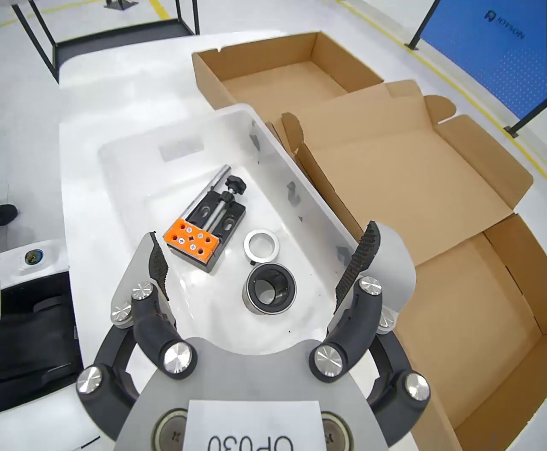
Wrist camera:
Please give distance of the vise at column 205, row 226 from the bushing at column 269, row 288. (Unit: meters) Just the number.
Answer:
0.117
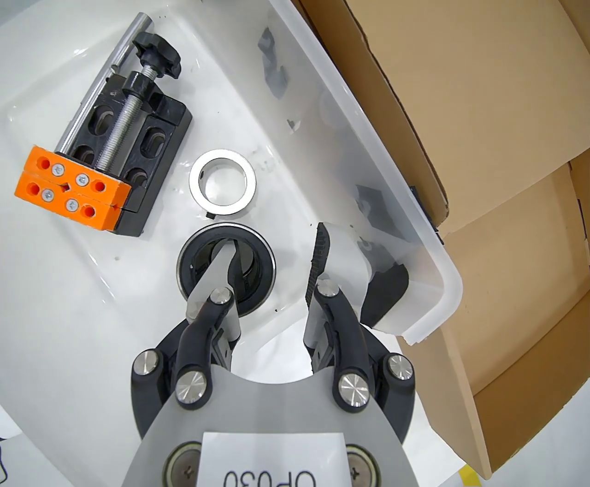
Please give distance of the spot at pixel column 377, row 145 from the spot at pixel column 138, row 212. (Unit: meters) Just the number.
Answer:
0.159
